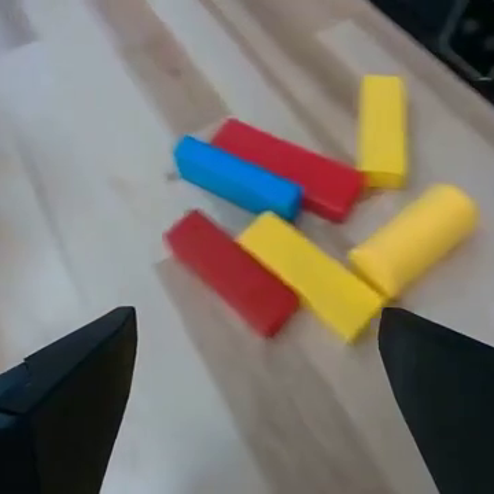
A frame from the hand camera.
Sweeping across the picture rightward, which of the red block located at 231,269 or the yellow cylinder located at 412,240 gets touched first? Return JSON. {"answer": "the red block"}
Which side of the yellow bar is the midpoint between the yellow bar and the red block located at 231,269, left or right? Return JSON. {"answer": "left"}
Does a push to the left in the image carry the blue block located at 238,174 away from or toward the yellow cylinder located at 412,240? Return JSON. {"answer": "away from"}
